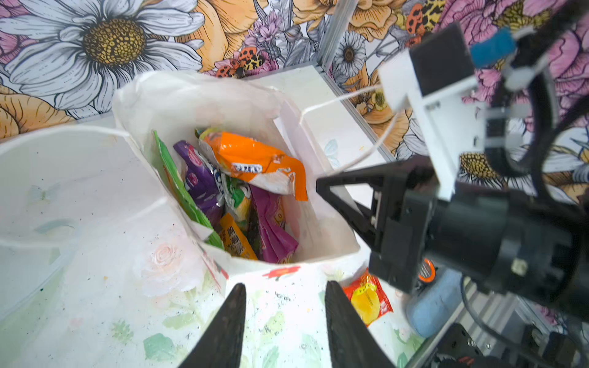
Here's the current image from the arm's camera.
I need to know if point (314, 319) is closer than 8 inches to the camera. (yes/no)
no
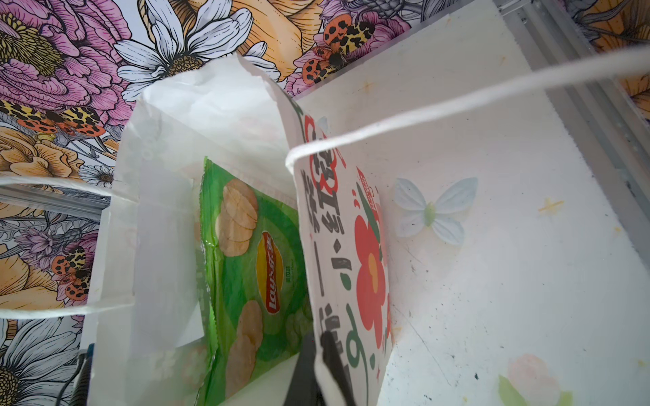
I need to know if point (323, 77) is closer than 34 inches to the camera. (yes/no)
yes
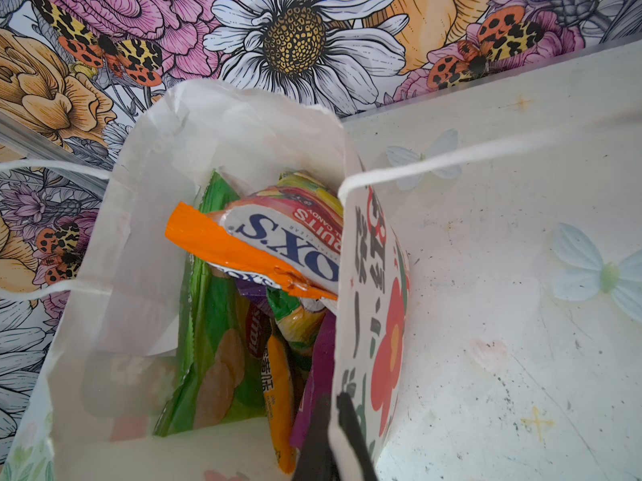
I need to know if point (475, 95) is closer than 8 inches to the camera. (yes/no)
no
